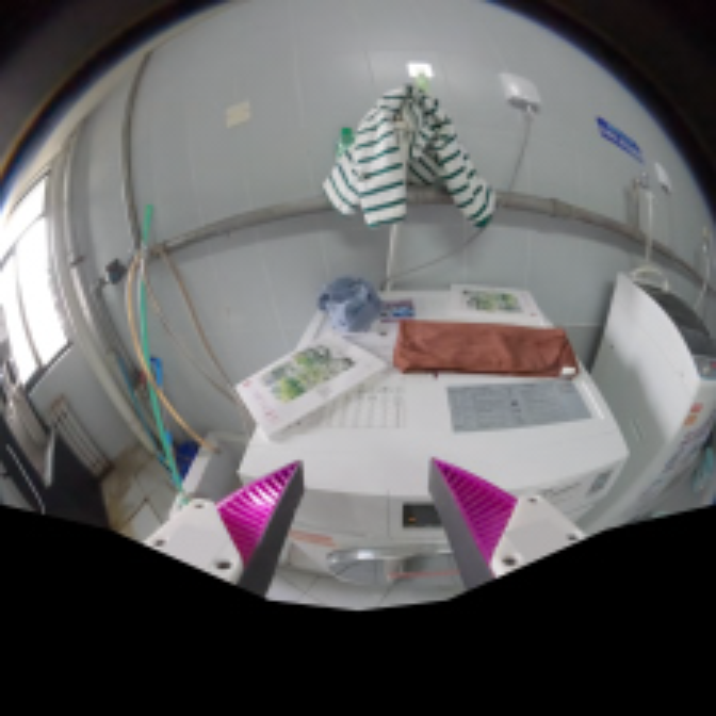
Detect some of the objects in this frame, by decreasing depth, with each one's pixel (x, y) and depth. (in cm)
1. blue crumpled cloth: [353, 305]; 63.6 cm
2. brown folded cloth: [420, 343]; 51.8 cm
3. metal pipe: [560, 209]; 49.1 cm
4. green striped shirt: [372, 180]; 45.8 cm
5. white washing machine: [365, 513]; 32.5 cm

